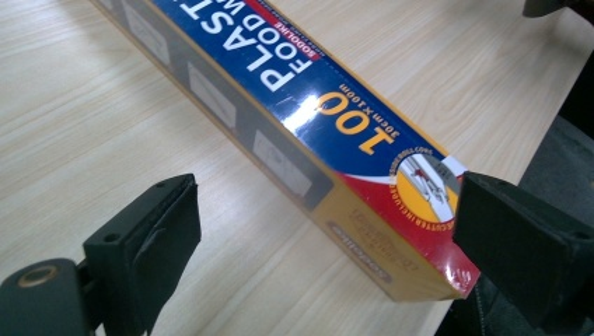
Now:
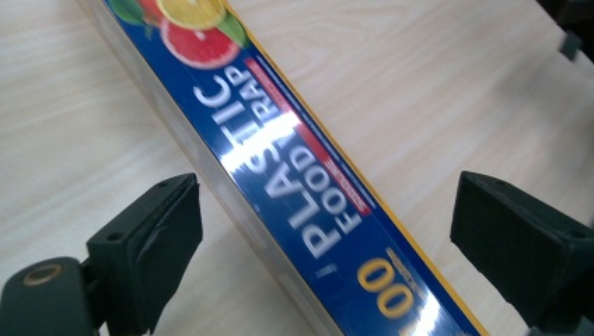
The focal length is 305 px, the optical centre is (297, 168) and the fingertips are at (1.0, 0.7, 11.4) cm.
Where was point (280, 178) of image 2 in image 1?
[236, 37]
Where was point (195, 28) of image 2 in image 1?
out of view
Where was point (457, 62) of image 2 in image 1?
out of view
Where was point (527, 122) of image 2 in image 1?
[481, 36]
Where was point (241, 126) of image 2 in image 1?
[197, 3]
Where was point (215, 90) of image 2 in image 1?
out of view
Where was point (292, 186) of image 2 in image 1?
[247, 42]
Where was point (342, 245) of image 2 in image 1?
[296, 79]
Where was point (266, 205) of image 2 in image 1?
[225, 56]
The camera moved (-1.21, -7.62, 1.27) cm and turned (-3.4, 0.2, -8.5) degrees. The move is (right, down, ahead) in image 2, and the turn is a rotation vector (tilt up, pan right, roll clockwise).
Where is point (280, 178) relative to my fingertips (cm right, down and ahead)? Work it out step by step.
In image 1: (236, 37)
Lens distortion: small
Without the rotation = (236, 37) rotated by (3.4, -0.2, 8.5) degrees = (255, 7)
Parallax in y = 7 - 178 = -171 px
Pixels from centre = 7 - 168 = -161 px
Depth = (focal length * move down - pixels from centre * move ahead) / parallax = (305 * (-7.62) - (-161) * 1.27) / (-171) = (-2324.1 - (-204.47)) / (-171) = -2119.63 / (-171) = 12.4 cm
Right of the camera = (x - centre x) * depth / focal length = (280 - 297) * 12.4 / 305 = -0.7 cm
Down from the camera = (y - centre y) * depth / focal length = (178 - 168) * 12.4 / 305 = 0.4 cm
From the fingertips = (right, down, depth) - fingertips = (-0.7, 0.4, 12.4) - (1.0, 0.7, 11.4) = (-1.7, -0.3, 1.0) cm
Between the fingers? maybe
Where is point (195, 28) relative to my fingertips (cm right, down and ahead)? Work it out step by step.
In image 1: out of view, so can't triangulate
Depth by eye ≈ 13.5 cm
Right of the camera = (x - centre x) * depth / focal length = (195 - 297) * 13.5 / 305 = -4.5 cm
Down from the camera = (y - centre y) * depth / focal length = (28 - 168) * 13.5 / 305 = -6.2 cm
From the fingertips = (right, down, depth) - fingertips = (-4.5, -6.2, 13.5) - (1.0, 0.7, 11.4) = (-5.5, -6.9, 2.1) cm
Between the fingers? no
